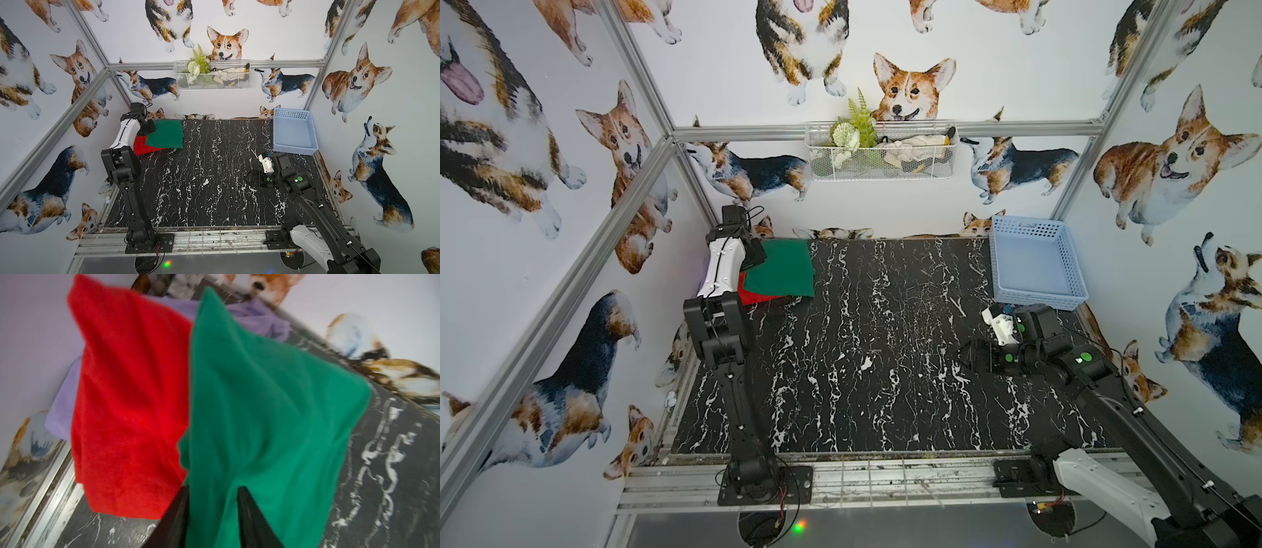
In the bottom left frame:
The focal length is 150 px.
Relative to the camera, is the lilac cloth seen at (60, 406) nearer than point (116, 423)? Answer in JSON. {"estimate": false}
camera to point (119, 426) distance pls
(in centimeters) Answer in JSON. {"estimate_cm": 13.6}
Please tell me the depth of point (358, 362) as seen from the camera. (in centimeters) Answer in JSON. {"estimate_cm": 23.5}
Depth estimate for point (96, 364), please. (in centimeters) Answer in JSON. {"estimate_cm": 11.1}
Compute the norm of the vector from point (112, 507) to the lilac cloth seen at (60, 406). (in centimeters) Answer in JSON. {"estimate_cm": 11.9}
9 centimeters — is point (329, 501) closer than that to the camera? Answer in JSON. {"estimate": false}
